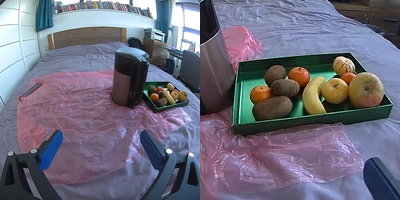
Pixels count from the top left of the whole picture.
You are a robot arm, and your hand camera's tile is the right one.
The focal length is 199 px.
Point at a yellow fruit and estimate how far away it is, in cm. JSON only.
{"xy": [334, 91], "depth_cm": 36.3}
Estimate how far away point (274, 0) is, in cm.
115.5
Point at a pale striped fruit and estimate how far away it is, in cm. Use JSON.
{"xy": [344, 65], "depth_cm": 42.9}
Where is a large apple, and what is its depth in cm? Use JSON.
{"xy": [365, 90], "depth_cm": 33.5}
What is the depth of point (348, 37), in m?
0.641
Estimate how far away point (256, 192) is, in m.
0.241
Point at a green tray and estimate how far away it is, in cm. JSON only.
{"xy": [312, 120], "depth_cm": 32.7}
